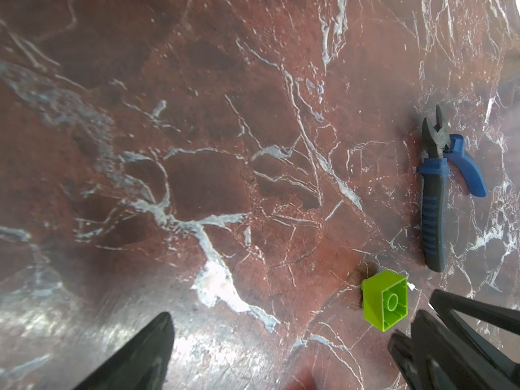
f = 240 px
aim check on the marble at (186,148), tolerance 3.3 cm
no
Along the gripper's pointing direction, would the marble at (186,148) lie beyond a 2 cm advance?
yes
